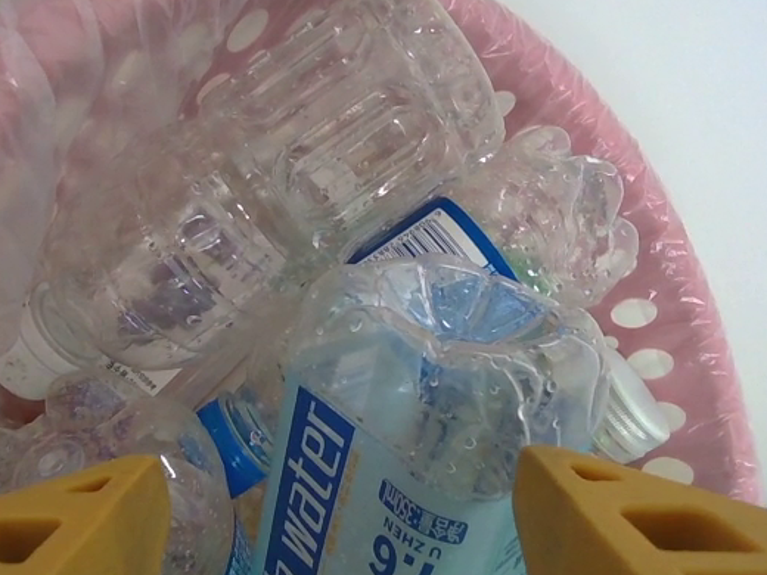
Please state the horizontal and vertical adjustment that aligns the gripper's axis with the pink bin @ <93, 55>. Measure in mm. left by 46 and up by 60
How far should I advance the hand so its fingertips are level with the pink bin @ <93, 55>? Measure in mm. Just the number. 45
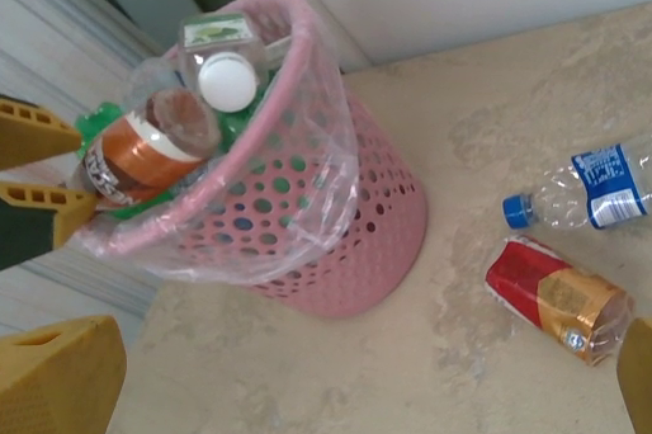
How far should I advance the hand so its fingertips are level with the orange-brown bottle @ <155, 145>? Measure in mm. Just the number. 214
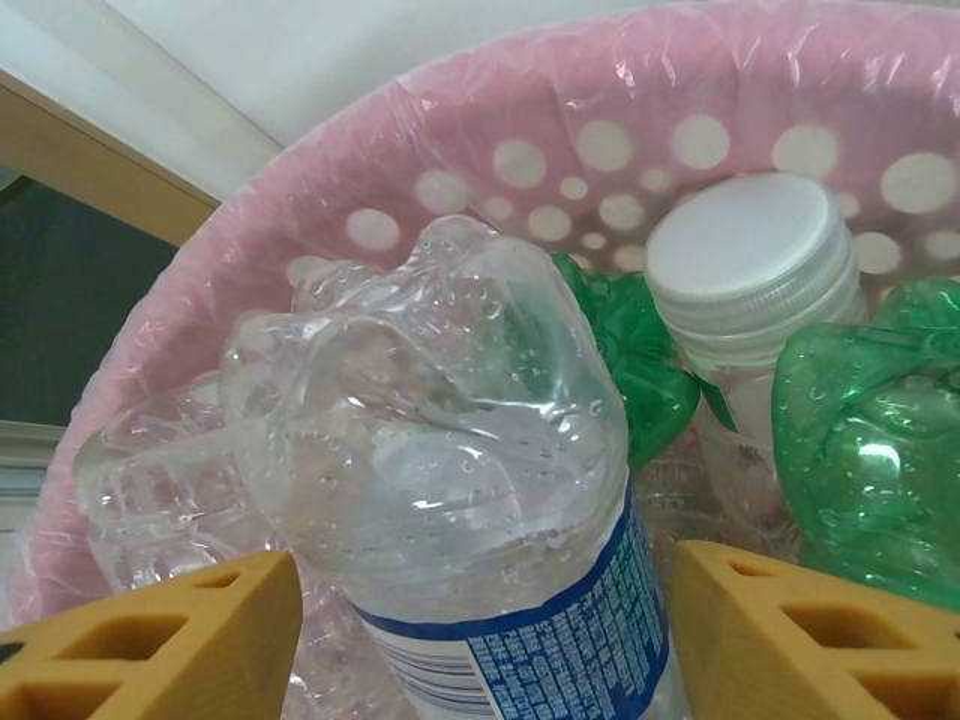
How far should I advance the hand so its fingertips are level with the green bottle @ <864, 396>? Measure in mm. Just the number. 18
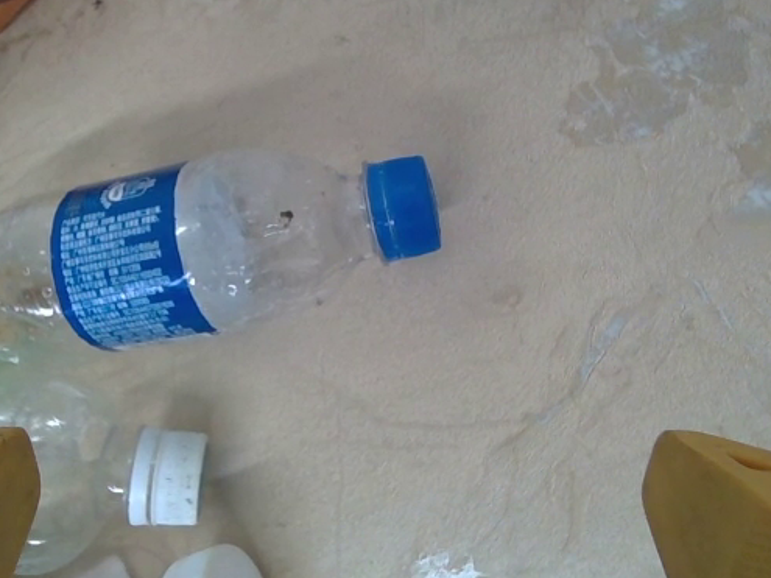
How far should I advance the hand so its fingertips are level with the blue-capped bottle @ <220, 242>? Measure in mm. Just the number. 84
